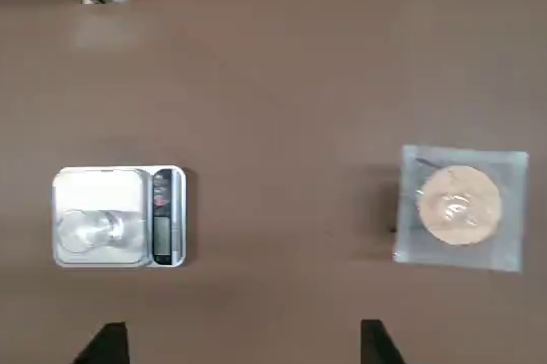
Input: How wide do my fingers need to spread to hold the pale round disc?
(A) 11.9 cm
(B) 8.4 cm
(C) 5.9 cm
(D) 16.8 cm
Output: (B) 8.4 cm
